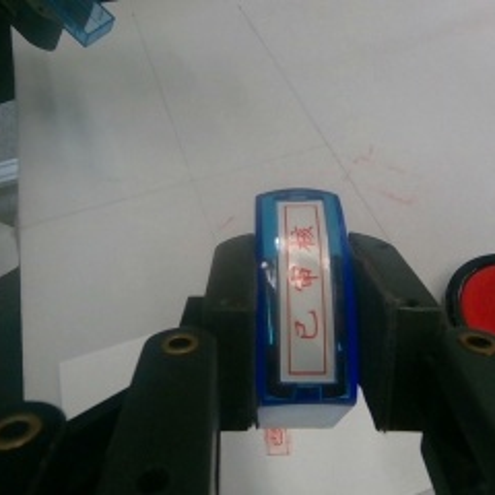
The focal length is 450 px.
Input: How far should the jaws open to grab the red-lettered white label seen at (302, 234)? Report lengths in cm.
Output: 1.0 centimetres
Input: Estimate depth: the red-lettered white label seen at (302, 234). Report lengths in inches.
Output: 3.6 inches
